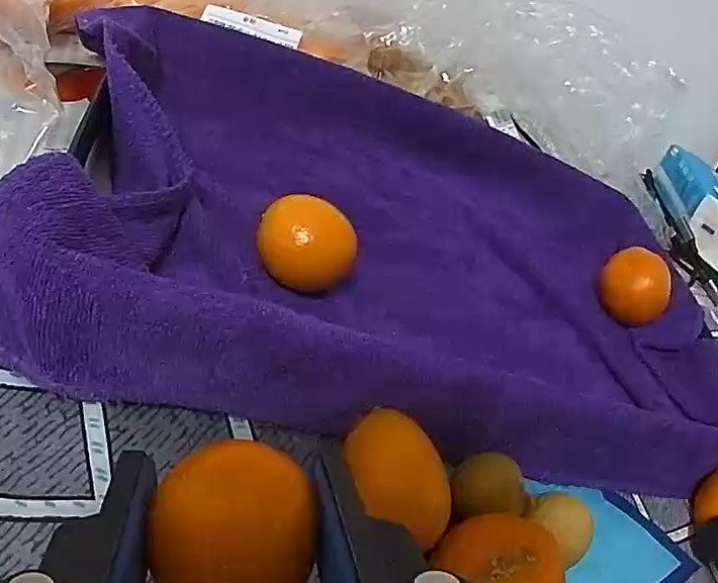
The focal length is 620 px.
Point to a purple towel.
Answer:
[393,338]

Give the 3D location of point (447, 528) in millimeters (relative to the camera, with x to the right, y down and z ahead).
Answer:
(28, 69, 175)

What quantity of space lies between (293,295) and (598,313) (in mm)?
188

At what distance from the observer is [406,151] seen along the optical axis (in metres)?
0.343

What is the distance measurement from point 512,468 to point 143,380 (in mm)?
113

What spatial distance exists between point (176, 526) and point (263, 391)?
0.236 feet

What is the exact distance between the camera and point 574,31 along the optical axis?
0.431 meters

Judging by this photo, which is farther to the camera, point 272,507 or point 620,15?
point 620,15

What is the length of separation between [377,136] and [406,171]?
0.025 metres

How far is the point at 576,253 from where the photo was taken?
36.4 cm

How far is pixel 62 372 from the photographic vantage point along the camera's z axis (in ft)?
0.489

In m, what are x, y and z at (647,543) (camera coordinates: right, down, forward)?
(0.124, 0.100, 0.223)

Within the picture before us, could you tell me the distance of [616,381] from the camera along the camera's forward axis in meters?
0.287

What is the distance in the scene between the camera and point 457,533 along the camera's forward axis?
16.0 cm

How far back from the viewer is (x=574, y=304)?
0.315 meters

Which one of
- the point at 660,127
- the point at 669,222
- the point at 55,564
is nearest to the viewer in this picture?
the point at 55,564

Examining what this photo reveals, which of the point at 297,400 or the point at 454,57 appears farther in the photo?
the point at 454,57

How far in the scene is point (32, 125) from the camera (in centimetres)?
22.9
